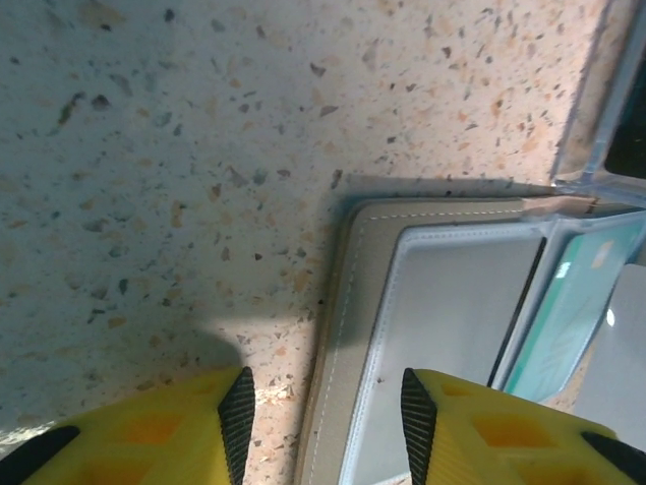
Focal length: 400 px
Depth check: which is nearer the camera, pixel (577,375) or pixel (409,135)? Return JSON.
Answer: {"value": "pixel (409,135)"}
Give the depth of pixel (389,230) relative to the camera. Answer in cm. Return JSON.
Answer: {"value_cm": 9}
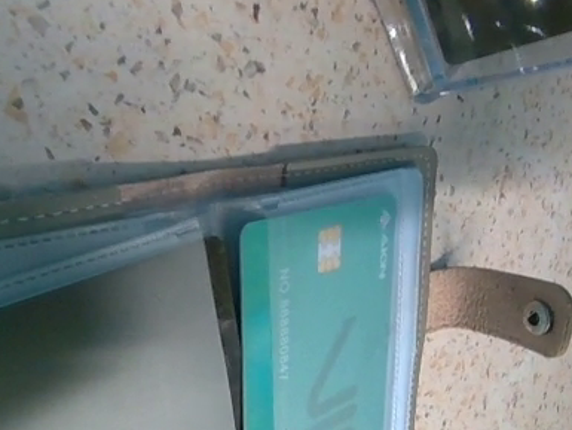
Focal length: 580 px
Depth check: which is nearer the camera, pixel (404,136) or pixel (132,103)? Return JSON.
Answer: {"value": "pixel (132,103)"}
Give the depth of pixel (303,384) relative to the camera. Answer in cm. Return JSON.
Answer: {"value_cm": 14}
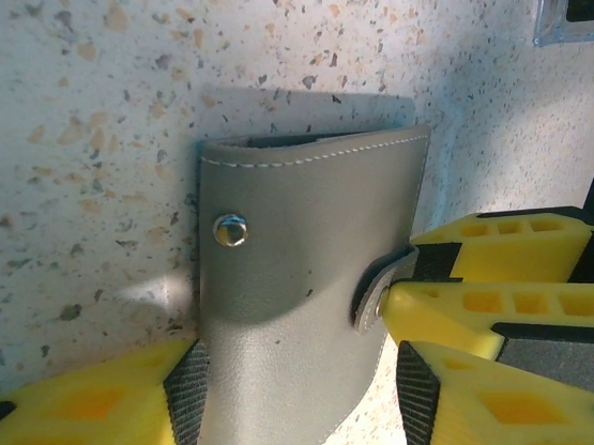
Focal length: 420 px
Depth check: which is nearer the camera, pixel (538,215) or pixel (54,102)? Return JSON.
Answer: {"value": "pixel (54,102)"}
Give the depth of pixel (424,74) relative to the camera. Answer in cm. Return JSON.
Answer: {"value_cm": 14}
